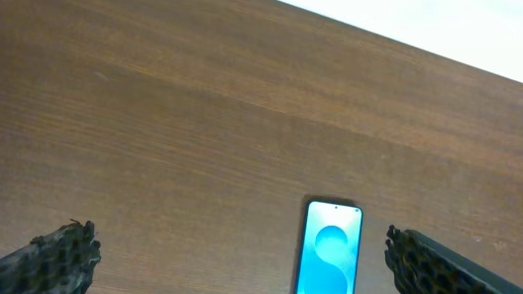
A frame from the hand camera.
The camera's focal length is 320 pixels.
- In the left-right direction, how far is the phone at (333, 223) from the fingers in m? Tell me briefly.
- Around 0.11 metres right.
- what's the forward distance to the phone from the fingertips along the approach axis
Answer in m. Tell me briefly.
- Around 0.25 metres to go.
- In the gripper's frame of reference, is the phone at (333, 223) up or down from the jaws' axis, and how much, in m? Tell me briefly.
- The gripper should go 0.21 metres down.
